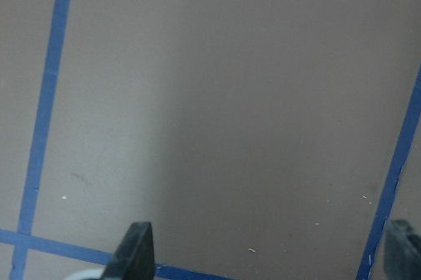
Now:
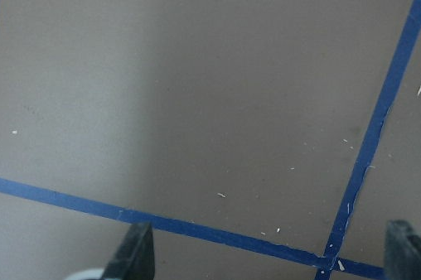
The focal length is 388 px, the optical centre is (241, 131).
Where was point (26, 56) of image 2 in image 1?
[77, 130]
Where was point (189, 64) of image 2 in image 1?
[221, 133]
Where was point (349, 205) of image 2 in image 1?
[370, 256]
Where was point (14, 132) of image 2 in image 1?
[64, 197]
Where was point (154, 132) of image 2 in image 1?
[190, 194]
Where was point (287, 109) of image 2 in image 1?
[310, 170]
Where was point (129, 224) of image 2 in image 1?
out of view
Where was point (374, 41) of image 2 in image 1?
[385, 108]
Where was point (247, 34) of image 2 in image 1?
[272, 106]
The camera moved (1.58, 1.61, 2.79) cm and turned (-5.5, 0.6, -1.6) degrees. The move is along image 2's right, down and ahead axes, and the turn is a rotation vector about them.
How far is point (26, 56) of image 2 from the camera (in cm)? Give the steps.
Same point in image 1: (77, 130)
Lens distortion: small
Corrected for the turn = (77, 130) rotated by (5.5, -0.6, 1.6) degrees = (72, 88)
Disparity in x = 72 - 26 = 46 px
Pixels from centre = 72 - 241 = -169 px
Depth = (focal length * move right - pixels from centre * move ahead) / disparity = (388 * 1.58 - (-169) * 2.79) / 46 = (613.04 - (-471.51)) / 46 = 1084.55 / 46 = 23.6 cm
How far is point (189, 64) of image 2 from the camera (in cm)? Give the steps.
Same point in image 1: (221, 133)
Lens distortion: small
Corrected for the turn = (221, 133) rotated by (5.5, -0.6, 1.6) degrees = (217, 95)
Disparity in y = 95 - 64 = 31 px
Pixels from centre = 95 - 131 = -36 px
Depth = (focal length * move down - pixels from centre * move ahead) / disparity = (388 * 1.61 - (-36) * 2.79) / 31 = (624.68 - (-100.44)) / 31 = 725.12 / 31 = 23.4 cm
